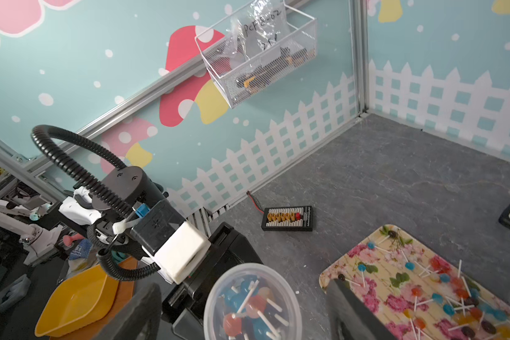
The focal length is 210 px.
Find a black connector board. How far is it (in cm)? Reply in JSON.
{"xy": [290, 218], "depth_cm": 64.0}
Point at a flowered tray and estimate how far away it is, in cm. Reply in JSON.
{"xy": [488, 338], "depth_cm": 34.2}
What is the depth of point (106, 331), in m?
0.067
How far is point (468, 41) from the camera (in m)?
0.501
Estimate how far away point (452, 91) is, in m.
0.575
